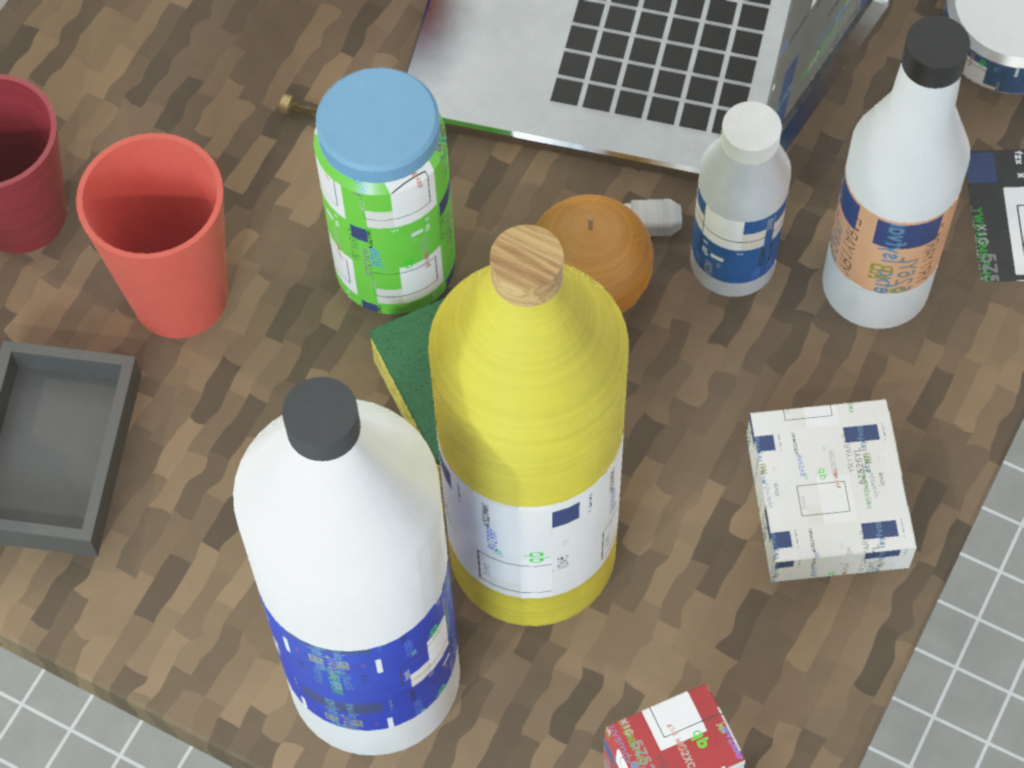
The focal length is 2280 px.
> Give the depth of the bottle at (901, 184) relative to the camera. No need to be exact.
1.1 m.
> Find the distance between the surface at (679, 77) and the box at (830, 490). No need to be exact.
0.3 m.
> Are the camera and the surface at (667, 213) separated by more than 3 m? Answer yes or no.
No.
